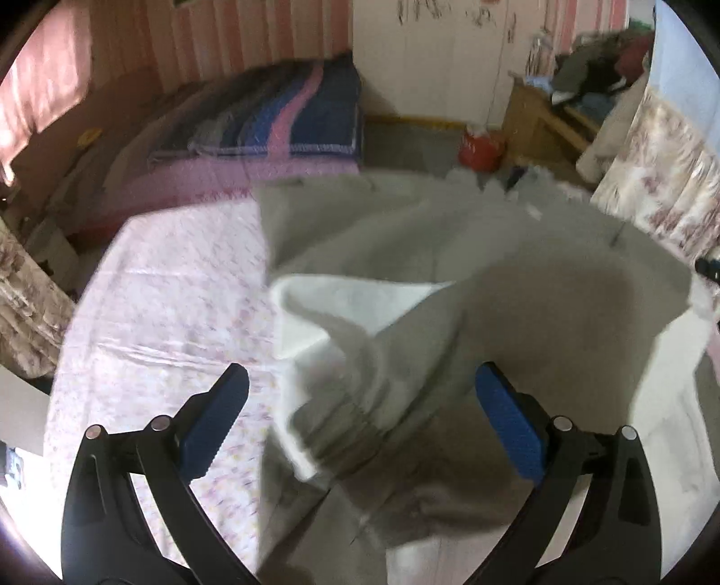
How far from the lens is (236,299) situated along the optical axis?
213 mm

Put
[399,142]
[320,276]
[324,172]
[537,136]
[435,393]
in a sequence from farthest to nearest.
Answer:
[399,142]
[537,136]
[324,172]
[320,276]
[435,393]

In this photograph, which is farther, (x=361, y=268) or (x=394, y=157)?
(x=394, y=157)

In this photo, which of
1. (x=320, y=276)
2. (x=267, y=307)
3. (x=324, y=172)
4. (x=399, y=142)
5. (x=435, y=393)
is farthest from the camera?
(x=399, y=142)

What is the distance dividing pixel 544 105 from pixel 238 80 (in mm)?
2183

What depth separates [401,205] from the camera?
23.7 centimetres

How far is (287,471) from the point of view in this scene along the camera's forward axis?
12.6 cm

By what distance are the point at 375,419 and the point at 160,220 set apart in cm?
33.2

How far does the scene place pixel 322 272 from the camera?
0.613 feet

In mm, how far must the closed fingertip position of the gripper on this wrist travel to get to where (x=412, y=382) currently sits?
36

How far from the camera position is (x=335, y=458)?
0.13m

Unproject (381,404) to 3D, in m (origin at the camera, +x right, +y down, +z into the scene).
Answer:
(0.011, 0.062, 0.141)

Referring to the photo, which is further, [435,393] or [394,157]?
[394,157]

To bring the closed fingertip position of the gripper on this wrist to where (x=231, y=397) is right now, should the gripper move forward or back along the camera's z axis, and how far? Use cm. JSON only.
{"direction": "back", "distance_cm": 4.1}

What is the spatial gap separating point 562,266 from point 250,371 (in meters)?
0.25

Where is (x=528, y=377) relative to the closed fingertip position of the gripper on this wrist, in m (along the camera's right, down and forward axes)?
(0.100, 0.018, 0.008)

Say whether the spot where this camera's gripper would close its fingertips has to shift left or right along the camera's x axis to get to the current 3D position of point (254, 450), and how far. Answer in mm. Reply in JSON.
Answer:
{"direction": "left", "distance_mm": 68}

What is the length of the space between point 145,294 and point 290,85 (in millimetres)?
1615

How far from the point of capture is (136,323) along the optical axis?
0.19 m

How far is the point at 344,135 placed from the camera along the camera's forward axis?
35.45 inches

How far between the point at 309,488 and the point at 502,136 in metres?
2.16

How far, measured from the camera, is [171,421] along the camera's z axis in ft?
0.21

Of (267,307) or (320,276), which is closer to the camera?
(320,276)

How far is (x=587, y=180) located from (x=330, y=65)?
2.03 m

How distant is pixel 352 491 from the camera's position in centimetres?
12.0

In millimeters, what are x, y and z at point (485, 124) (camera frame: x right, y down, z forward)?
(1149, -1497, 2039)

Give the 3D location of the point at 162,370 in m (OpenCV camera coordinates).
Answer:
(-0.157, 0.065, 0.172)
